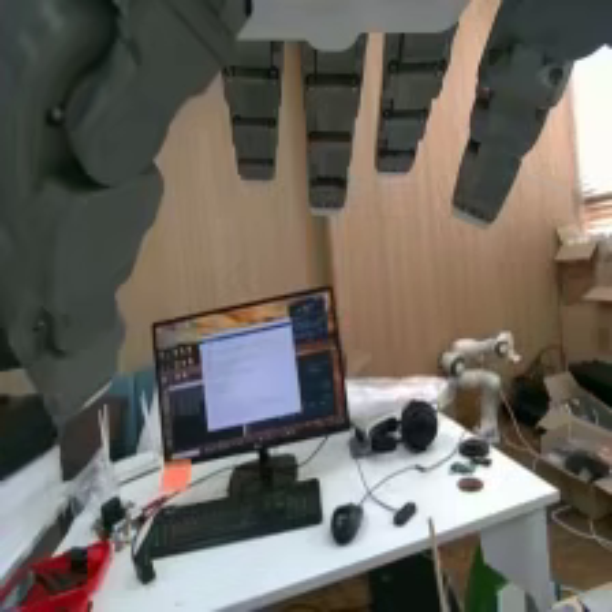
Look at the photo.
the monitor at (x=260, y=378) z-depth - 1.063 meters
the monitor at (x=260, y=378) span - 0.522 meters
